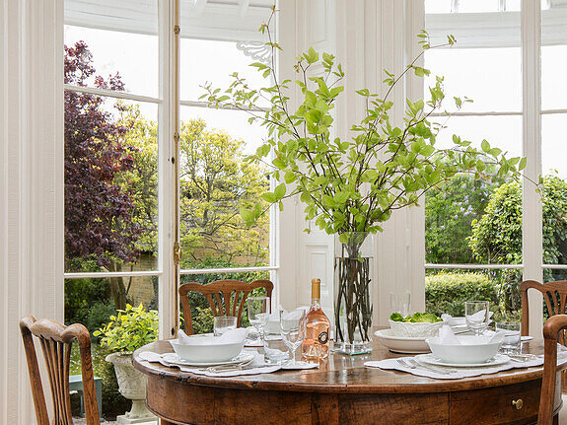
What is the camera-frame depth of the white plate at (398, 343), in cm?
256.1
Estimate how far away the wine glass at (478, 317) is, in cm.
255.1
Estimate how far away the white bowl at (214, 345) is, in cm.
225.2
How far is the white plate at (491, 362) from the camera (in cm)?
223.2
